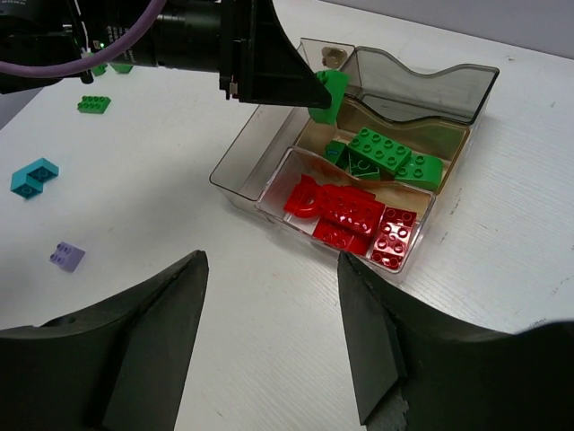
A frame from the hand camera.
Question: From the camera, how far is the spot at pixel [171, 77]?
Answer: Approx. 613 millimeters.

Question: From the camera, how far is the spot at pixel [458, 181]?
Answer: Approx. 376 millimeters.

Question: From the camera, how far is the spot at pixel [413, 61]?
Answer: Approx. 464 millimeters.

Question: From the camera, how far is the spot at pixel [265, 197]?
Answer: Approx. 372 millimeters.

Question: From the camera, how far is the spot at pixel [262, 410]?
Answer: Approx. 338 millimeters.

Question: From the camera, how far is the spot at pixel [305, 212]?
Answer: Approx. 396 millimeters.

